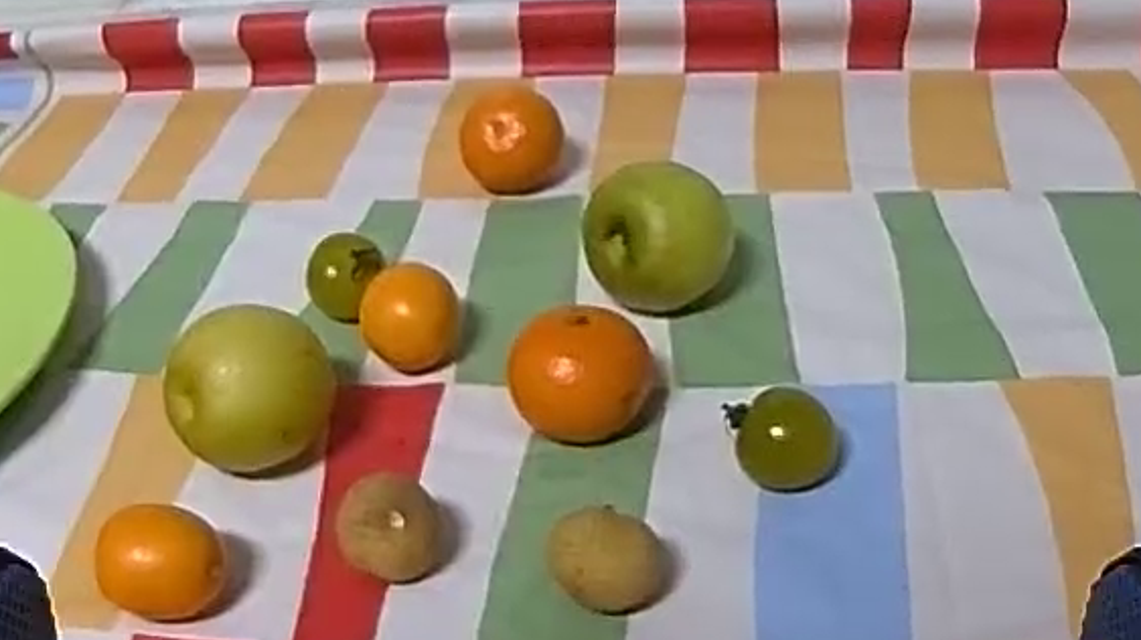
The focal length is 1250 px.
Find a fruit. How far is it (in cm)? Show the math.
Position in the image: (250, 389)
Edge pixels: (251, 304), (251, 476)
Size in the image = 476 - 304 = 172 px
Real size: about 4.9 cm
Depth = focal length * real size / size in the image = 1250 * 4.9 / 172 = 35.6 cm
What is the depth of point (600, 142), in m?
0.524
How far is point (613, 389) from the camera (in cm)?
34.8
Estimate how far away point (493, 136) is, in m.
0.479
